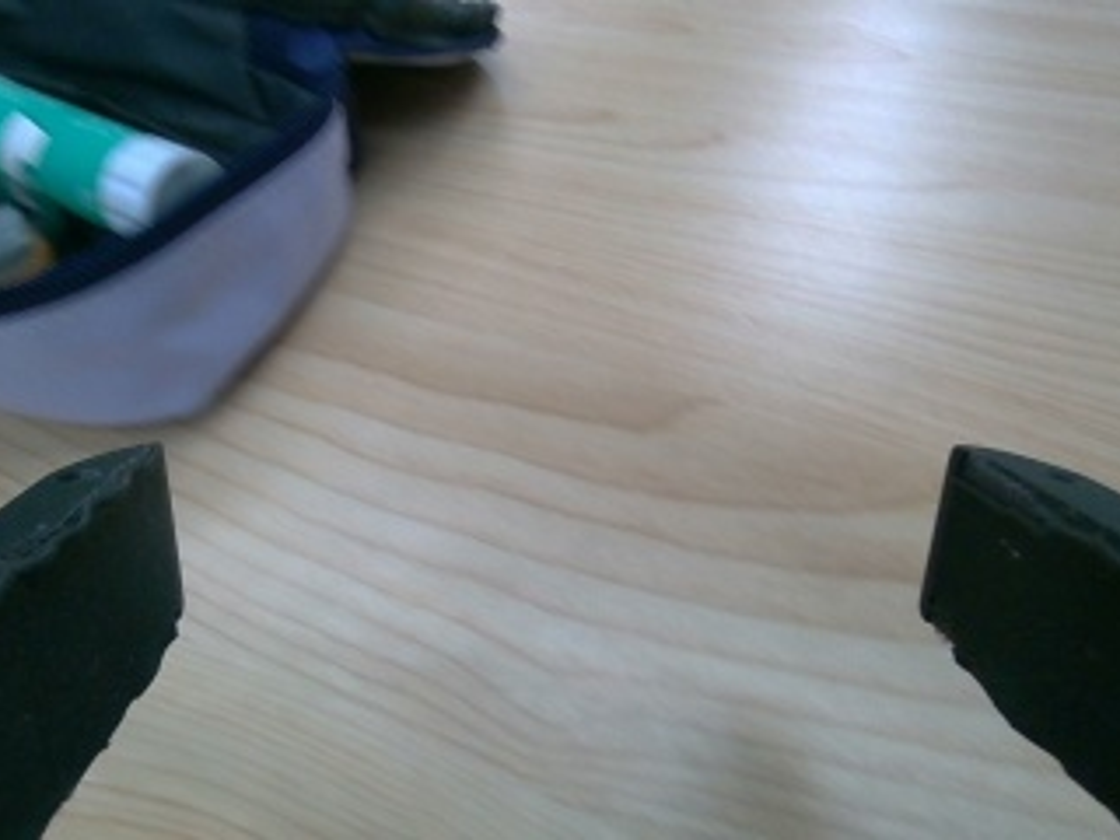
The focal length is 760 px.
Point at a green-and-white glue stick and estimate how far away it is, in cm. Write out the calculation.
Location: (33, 141)
Opposite edges: (25, 197), (61, 102)
Size in the image = sqrt((61 - 25)^2 + (197 - 102)^2) = 102 px
Real size ≈ 2.4 cm
Distance = focal length * real size / size in the image = 760 * 2.4 / 102 = 17.9 cm
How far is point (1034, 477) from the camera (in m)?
0.074
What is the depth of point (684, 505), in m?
0.148
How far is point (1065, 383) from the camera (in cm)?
16.1
